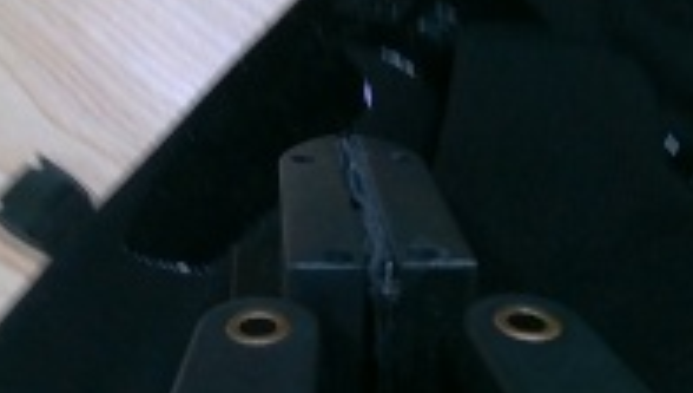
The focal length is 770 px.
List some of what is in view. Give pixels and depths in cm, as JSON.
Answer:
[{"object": "black glove", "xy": [592, 129], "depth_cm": 12.4}]

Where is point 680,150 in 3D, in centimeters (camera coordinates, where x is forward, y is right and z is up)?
(12.9, 5.4, 0.8)

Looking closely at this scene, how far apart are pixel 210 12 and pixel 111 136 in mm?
33

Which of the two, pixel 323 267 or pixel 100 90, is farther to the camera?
pixel 100 90

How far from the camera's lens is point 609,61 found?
0.13 m

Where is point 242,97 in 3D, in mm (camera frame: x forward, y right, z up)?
(131, -18, 17)

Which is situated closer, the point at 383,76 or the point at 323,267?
the point at 323,267

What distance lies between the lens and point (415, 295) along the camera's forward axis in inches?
3.02

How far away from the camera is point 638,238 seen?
4.70 inches

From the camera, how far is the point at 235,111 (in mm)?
129

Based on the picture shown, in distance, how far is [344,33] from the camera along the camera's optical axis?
13.3 cm

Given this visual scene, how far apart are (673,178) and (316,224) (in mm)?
68

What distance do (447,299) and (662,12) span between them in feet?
0.28

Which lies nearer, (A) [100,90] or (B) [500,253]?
(B) [500,253]

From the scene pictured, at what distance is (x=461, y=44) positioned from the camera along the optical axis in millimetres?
128

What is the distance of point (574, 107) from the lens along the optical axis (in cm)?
12.5

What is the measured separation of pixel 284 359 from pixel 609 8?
3.83 inches

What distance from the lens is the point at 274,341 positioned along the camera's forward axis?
0.07 meters
